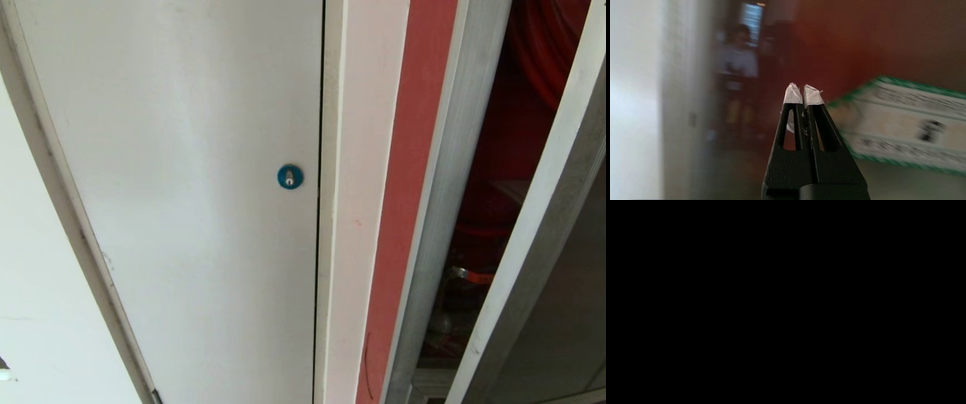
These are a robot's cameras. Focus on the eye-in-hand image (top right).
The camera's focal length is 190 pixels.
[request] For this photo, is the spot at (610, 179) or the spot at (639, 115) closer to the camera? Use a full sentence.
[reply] Between the spot at (639, 115) and the spot at (610, 179), the nearer to the camera turns out to be the spot at (639, 115).
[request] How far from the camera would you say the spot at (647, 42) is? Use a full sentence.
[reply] The camera is separated from the spot at (647, 42) by 51.0 centimeters.
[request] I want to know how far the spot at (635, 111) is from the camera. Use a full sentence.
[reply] Looking through the camera, the spot at (635, 111) is about 57.5 centimeters away.
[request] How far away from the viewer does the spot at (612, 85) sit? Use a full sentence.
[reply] The scene depth at the spot at (612, 85) is 56.3 centimeters.
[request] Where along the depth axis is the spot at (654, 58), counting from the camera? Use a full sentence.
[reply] The distance from the camera to the spot at (654, 58) is 52.2 centimeters.
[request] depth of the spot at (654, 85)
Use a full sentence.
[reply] From the lens, the spot at (654, 85) is about 54.7 centimeters away.
